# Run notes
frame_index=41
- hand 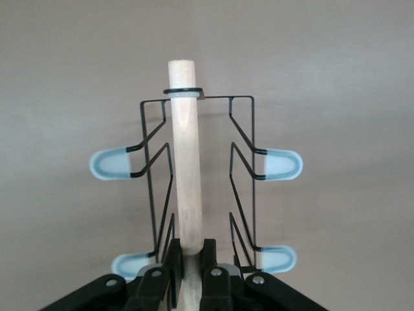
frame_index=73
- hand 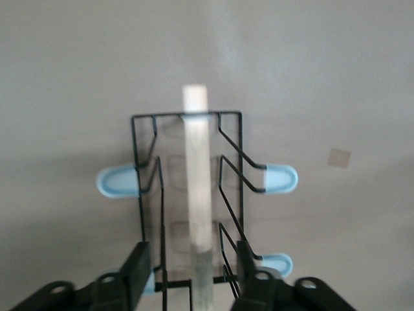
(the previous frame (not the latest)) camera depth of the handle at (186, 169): 14 cm
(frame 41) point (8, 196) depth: 44 cm
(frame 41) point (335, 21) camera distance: 39 cm
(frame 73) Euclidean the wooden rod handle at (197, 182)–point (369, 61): 29 cm
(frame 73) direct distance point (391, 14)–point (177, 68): 28 cm
